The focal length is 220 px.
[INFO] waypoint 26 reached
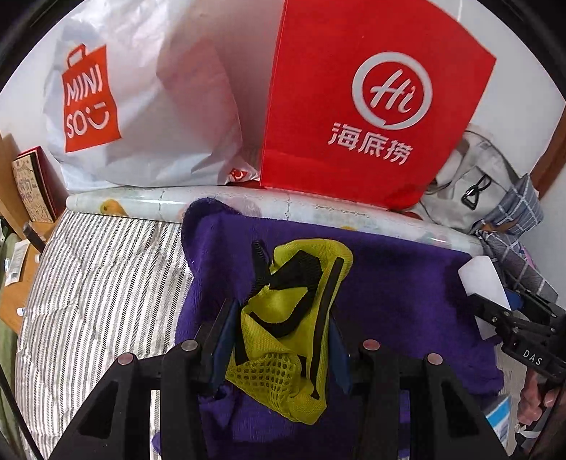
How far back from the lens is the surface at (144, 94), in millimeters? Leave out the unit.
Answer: 117
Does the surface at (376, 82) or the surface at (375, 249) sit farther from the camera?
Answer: surface at (375, 249)
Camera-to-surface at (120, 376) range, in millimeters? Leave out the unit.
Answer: 48
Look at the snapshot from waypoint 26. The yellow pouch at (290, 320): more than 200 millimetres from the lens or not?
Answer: nope
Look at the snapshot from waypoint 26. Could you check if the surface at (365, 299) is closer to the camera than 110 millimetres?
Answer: nope
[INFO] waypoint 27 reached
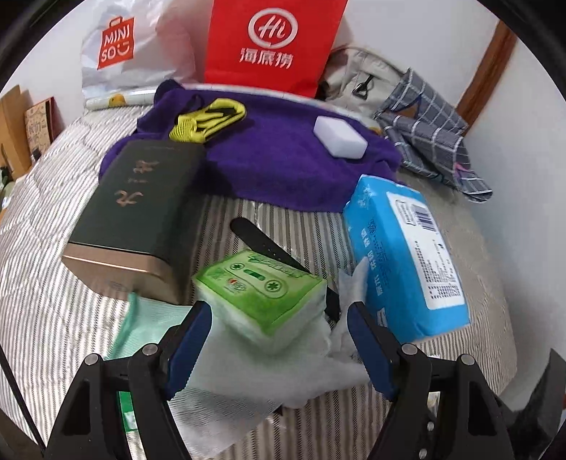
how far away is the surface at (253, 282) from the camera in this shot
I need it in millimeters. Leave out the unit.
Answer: 125
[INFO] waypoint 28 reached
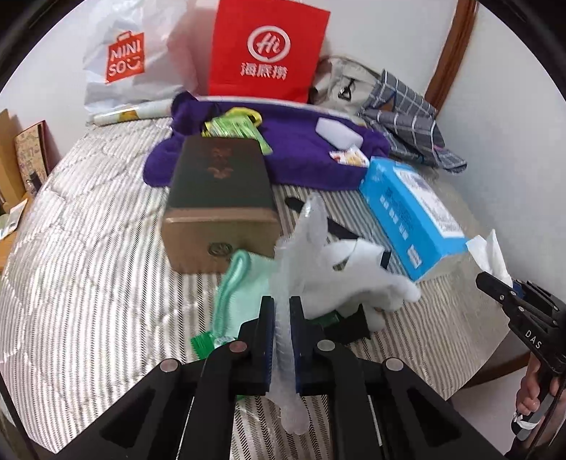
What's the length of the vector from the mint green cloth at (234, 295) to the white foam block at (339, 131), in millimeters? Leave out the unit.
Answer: 330
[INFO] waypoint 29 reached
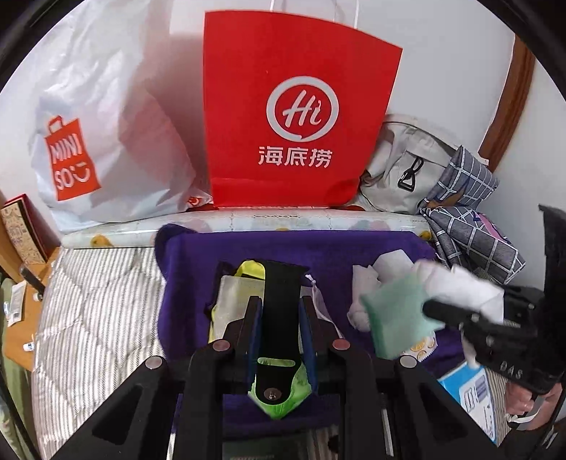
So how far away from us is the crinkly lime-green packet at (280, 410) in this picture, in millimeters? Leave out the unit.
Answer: 137
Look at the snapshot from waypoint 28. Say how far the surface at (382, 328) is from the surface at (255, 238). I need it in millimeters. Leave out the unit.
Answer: 139
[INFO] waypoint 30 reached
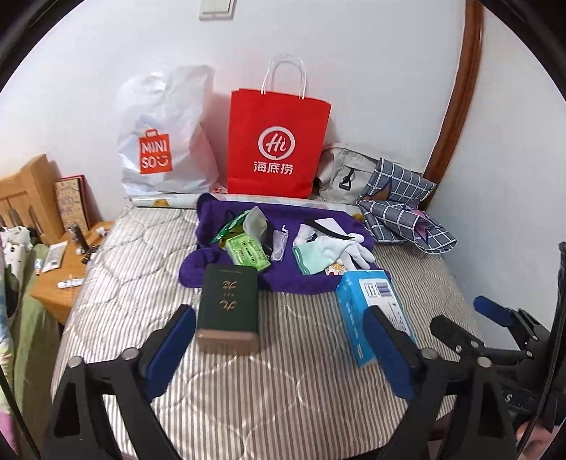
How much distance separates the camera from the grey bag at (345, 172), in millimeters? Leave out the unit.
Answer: 578
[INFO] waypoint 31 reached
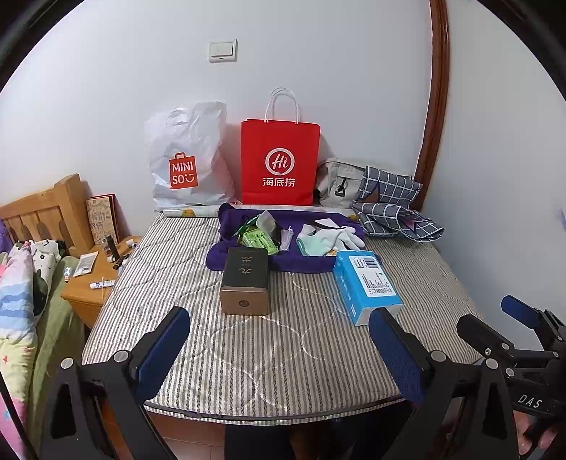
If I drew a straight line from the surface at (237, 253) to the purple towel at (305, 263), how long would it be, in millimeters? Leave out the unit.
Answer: 146
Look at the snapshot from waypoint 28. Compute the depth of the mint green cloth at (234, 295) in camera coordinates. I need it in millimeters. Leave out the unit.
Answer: 150
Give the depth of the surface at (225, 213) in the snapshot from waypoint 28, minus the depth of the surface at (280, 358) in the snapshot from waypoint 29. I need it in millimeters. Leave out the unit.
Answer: 29
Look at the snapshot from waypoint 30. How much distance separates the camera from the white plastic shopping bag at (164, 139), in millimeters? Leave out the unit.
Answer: 400
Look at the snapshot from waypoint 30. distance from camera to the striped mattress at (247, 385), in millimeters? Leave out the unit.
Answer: 242
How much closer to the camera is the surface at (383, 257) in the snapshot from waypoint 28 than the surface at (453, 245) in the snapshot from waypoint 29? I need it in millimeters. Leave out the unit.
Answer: 59
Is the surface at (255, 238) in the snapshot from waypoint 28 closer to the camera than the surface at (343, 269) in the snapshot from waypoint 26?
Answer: nope
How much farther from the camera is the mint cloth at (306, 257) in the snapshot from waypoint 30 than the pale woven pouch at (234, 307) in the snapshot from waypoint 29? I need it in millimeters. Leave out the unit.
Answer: 250
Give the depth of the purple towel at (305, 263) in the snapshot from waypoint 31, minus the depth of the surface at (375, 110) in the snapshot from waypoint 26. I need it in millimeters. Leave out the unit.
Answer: 284
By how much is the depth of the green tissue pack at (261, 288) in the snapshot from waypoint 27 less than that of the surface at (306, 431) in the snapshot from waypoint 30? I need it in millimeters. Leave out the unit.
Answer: 79
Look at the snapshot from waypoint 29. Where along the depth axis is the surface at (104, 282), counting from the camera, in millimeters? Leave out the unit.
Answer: 212
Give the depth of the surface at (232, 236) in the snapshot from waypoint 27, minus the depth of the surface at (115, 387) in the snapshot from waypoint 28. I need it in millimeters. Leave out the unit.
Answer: 101
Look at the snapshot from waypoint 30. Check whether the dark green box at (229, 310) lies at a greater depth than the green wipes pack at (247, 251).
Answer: nope
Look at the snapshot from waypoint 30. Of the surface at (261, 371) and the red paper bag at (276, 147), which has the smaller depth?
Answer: surface at (261, 371)
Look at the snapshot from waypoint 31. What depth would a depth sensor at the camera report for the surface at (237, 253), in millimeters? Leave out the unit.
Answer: 416
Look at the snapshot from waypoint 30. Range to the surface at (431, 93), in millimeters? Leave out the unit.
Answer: 520
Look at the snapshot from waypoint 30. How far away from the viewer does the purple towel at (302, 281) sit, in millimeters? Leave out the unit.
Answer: 361
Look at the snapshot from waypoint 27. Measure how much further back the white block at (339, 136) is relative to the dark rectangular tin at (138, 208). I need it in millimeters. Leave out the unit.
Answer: 169
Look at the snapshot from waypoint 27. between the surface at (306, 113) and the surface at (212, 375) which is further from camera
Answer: surface at (306, 113)
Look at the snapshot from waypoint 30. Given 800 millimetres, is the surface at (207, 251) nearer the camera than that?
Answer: yep
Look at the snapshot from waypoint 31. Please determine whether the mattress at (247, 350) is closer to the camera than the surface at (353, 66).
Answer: yep
